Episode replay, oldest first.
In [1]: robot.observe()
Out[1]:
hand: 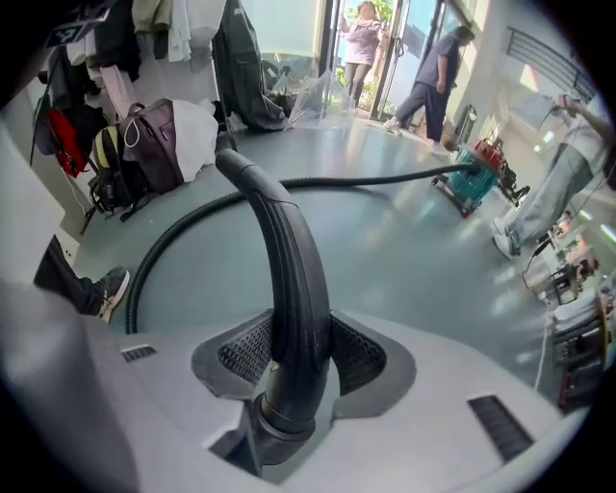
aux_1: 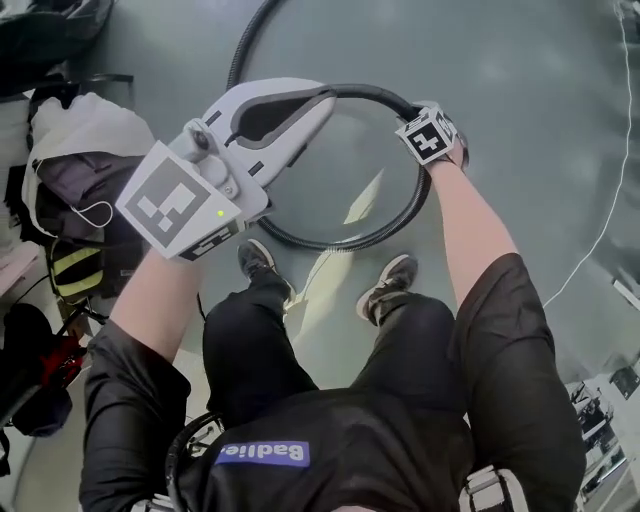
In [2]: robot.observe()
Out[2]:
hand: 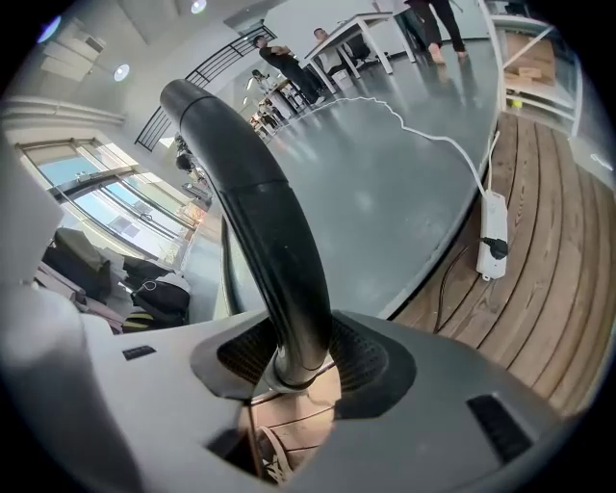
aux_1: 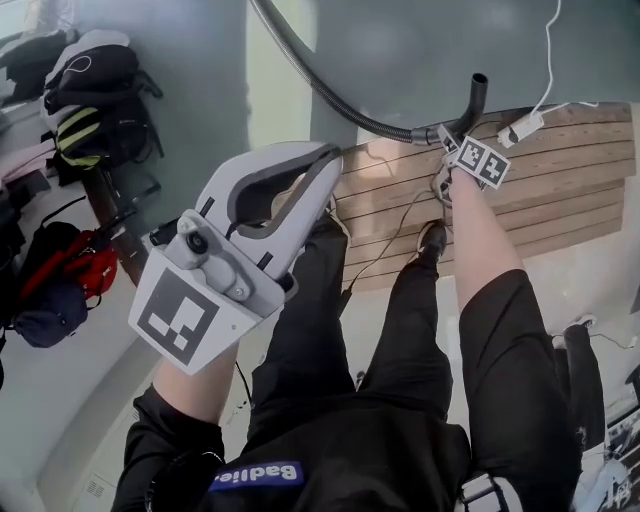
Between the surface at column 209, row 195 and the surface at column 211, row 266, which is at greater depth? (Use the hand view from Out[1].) The surface at column 209, row 195
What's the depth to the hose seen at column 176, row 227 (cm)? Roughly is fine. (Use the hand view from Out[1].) Approximately 38 cm
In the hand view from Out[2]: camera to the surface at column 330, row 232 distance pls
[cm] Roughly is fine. Approximately 41 cm
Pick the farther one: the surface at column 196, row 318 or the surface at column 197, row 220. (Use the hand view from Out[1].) The surface at column 197, row 220
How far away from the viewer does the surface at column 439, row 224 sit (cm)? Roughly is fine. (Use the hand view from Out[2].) Approximately 24 cm
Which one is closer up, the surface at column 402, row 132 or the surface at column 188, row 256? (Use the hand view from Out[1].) The surface at column 188, row 256
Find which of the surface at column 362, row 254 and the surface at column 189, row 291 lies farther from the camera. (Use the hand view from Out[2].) The surface at column 189, row 291
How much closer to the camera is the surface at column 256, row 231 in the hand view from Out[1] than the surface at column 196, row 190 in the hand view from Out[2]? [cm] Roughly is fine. 343 cm
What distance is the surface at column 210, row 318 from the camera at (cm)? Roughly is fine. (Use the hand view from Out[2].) Approximately 60 cm
